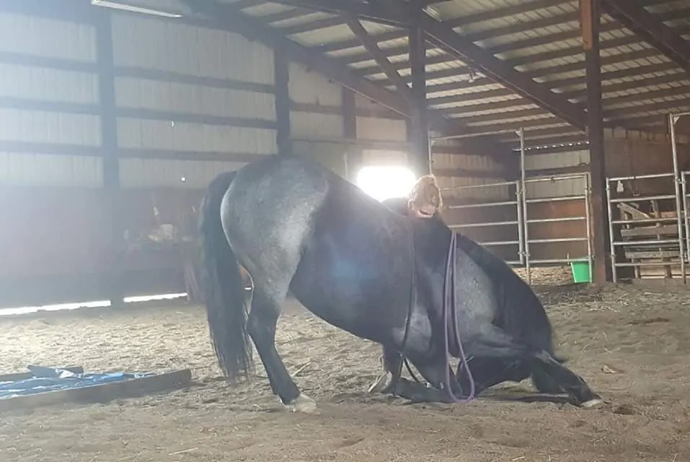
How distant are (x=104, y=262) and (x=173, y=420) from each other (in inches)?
328

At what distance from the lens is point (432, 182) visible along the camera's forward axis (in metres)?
4.14

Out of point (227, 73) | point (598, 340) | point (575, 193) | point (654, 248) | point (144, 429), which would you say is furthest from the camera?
point (575, 193)

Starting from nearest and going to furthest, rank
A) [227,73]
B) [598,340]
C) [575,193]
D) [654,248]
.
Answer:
[598,340] → [654,248] → [227,73] → [575,193]

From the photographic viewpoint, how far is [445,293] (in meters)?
3.69

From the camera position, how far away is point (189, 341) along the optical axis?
661 centimetres

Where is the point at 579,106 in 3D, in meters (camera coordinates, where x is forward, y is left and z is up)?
(14.72, -4.31, 2.29)

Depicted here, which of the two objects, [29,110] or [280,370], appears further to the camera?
[29,110]

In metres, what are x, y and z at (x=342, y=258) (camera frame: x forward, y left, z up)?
(3.65, 0.01, -0.13)

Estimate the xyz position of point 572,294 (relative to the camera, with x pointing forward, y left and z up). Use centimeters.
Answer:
(865, -245, -69)

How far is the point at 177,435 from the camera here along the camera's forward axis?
3088 mm

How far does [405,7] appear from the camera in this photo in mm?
10469

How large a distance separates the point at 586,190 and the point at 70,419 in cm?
857

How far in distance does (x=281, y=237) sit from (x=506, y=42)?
9.77 meters

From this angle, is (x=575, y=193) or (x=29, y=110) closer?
(x=29, y=110)

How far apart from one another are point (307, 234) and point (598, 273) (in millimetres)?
6679

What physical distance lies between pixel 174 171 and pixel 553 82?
659 cm

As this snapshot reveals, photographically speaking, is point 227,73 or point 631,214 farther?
point 227,73

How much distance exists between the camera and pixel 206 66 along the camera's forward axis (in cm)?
1258

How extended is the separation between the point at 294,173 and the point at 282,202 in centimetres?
16

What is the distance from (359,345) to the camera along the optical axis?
5820mm

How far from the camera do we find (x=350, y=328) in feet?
12.4

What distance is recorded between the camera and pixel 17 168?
34.4 ft
